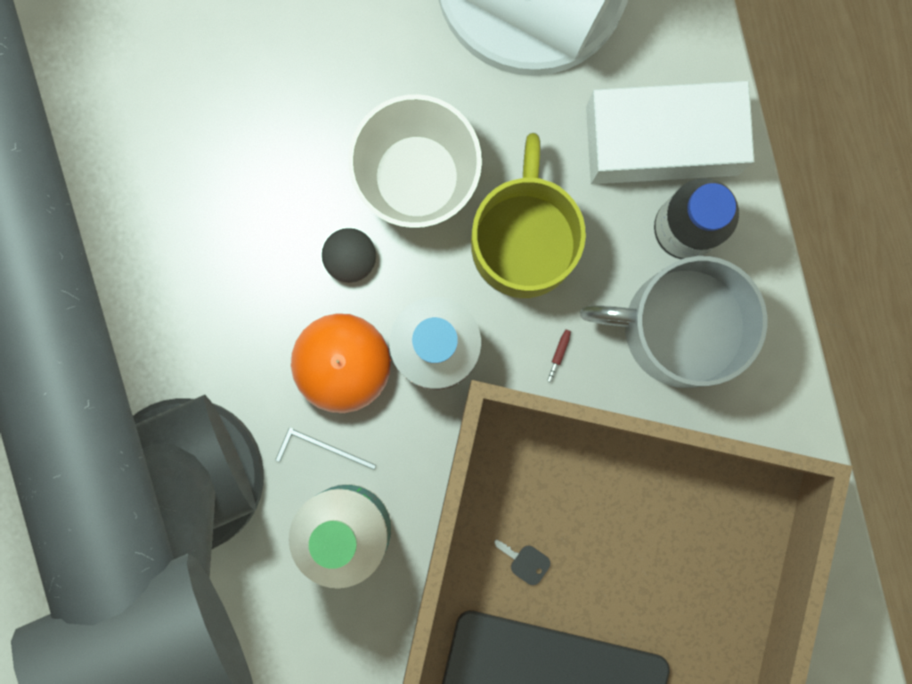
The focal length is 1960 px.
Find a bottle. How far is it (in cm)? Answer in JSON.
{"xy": [696, 218], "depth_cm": 129.0}
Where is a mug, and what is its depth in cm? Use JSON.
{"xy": [691, 322], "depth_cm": 142.8}
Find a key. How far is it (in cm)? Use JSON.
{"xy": [526, 563], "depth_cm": 141.8}
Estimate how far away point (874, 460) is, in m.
2.29
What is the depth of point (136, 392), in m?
1.43
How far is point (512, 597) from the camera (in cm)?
142.0
